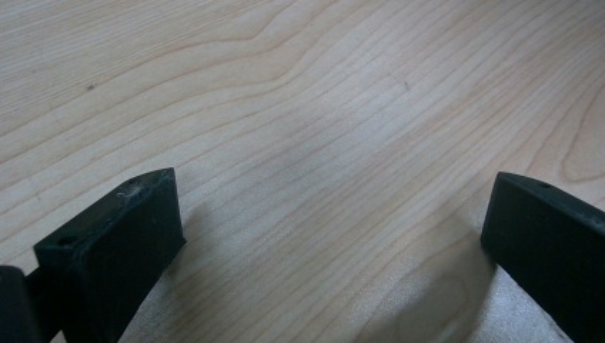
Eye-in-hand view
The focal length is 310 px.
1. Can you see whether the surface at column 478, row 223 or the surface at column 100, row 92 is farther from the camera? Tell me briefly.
Farther: the surface at column 100, row 92
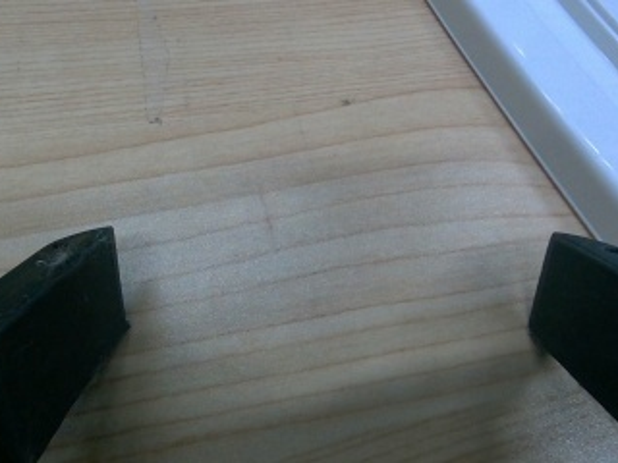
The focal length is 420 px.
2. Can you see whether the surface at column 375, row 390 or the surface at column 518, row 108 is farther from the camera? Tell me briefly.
Farther: the surface at column 518, row 108
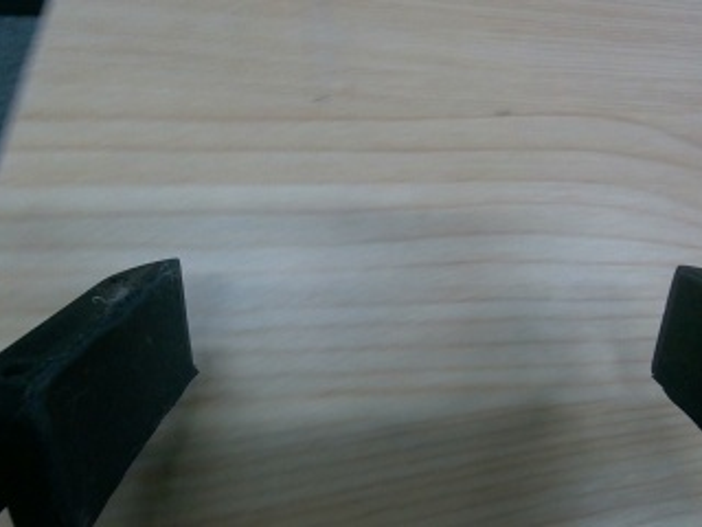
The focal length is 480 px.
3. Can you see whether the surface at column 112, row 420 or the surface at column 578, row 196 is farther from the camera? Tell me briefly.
Farther: the surface at column 578, row 196
